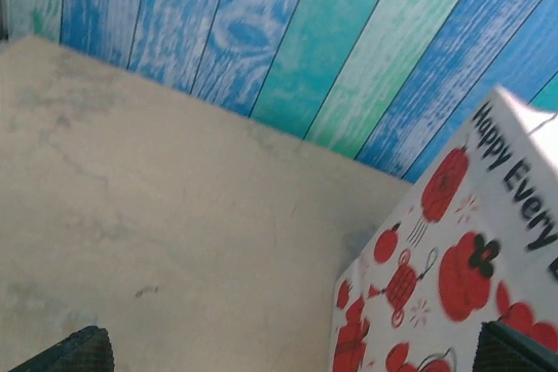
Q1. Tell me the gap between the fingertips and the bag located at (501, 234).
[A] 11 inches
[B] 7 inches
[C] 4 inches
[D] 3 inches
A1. B

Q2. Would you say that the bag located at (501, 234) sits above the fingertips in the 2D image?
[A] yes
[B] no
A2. A

